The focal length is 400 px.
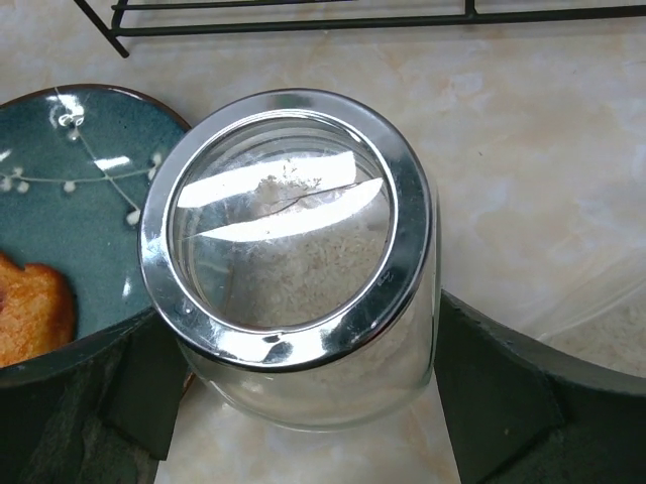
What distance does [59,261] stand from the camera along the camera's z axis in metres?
0.209

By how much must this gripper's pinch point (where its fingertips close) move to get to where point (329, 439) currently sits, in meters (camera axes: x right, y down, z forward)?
(0.007, 0.064, 0.021)

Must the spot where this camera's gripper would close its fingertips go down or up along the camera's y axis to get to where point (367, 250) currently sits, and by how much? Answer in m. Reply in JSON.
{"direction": "up", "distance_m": 0.019}

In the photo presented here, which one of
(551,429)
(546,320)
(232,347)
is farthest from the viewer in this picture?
(546,320)

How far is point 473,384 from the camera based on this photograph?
0.307ft

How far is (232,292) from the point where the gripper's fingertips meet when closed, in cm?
5.5

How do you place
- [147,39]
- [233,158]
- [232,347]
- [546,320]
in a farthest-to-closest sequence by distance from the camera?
[147,39]
[546,320]
[233,158]
[232,347]

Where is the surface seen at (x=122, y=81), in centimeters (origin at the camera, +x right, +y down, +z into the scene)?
(-12.8, -10.5, 25.1)

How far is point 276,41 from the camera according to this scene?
23.8cm

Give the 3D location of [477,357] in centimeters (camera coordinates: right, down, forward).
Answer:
(3.6, 2.6, 9.3)

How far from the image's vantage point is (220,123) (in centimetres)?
10.7

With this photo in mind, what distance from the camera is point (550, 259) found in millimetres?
176

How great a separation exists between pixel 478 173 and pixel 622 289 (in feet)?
0.260

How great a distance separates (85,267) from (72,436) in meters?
0.163

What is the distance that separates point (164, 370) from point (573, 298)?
0.165 meters

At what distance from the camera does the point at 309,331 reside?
0.273 feet

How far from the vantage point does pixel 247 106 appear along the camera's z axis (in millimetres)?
107

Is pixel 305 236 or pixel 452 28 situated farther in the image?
pixel 452 28

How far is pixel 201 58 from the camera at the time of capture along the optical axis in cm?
24.5

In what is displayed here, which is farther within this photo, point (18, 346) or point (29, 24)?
point (29, 24)

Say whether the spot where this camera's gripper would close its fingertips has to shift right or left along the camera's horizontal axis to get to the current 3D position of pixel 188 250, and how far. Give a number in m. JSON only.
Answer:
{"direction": "left", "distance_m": 0.030}

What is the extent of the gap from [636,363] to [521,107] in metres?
0.128

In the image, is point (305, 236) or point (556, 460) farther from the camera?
point (305, 236)

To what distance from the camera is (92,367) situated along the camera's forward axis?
78 millimetres

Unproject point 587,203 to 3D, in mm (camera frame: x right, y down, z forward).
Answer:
(122, -19, 180)

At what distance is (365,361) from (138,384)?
53mm

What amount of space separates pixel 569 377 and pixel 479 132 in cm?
15.7
